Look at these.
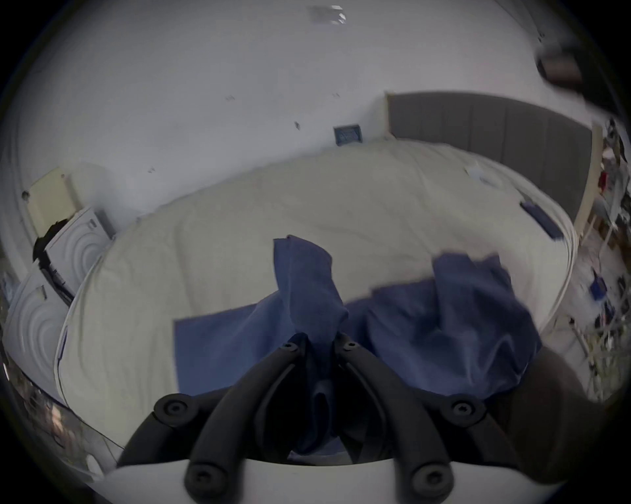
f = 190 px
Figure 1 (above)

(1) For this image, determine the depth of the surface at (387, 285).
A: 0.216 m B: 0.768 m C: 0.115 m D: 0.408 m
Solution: A: 0.216 m
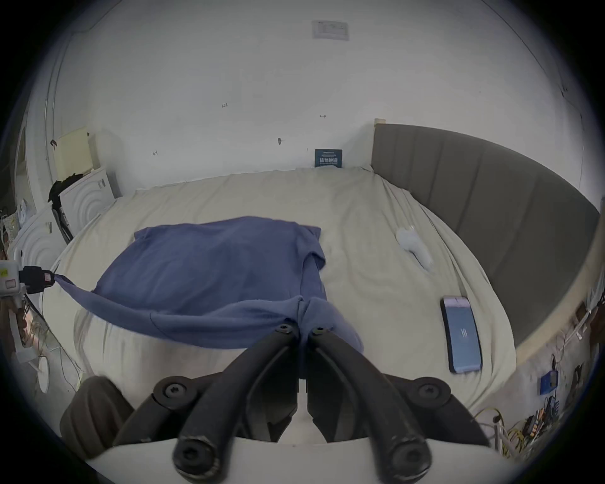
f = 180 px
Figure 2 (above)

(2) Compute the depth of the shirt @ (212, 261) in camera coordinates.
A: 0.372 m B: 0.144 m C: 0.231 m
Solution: A: 0.372 m
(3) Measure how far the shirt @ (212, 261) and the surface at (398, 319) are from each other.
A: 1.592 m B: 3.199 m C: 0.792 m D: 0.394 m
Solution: D: 0.394 m
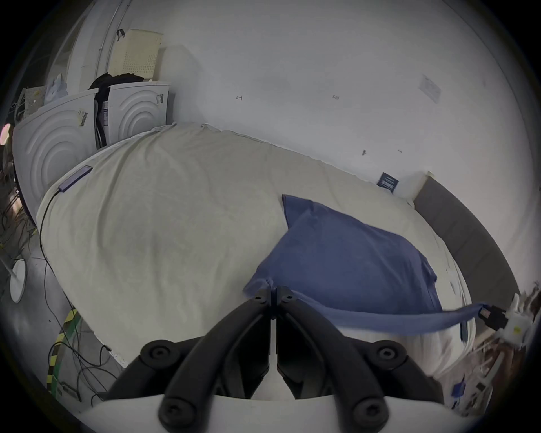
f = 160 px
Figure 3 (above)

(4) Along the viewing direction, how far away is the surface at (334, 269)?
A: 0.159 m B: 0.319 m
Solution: B: 0.319 m
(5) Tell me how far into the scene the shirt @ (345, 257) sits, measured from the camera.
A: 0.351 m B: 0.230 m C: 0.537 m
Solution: A: 0.351 m
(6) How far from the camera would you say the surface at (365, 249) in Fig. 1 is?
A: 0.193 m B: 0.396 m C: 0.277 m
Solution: C: 0.277 m
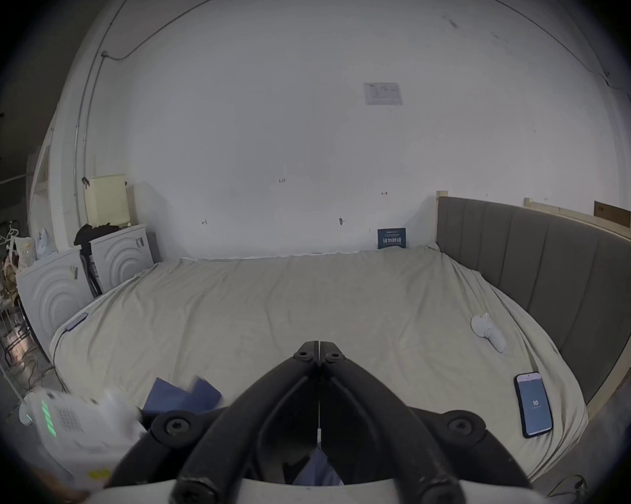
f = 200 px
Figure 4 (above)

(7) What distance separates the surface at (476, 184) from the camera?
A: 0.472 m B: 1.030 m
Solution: B: 1.030 m
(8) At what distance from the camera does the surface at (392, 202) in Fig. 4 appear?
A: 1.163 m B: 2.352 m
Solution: A: 1.163 m
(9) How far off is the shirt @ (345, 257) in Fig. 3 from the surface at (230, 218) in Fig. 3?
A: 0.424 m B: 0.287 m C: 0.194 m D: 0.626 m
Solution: B: 0.287 m
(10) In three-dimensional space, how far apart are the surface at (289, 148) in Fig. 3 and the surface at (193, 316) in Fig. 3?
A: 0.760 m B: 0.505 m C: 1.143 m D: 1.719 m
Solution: C: 1.143 m
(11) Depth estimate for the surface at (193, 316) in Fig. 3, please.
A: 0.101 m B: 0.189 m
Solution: B: 0.189 m
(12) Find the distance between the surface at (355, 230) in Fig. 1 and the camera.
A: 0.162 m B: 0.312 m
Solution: B: 0.312 m
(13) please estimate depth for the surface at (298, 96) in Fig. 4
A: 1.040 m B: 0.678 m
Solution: A: 1.040 m
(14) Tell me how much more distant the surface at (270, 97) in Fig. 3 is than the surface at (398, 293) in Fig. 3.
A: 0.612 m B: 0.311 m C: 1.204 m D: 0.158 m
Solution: A: 0.612 m
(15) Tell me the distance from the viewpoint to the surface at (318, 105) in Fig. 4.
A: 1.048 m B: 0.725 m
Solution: A: 1.048 m
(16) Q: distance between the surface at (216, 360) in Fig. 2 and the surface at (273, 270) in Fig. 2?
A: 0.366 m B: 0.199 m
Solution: B: 0.199 m
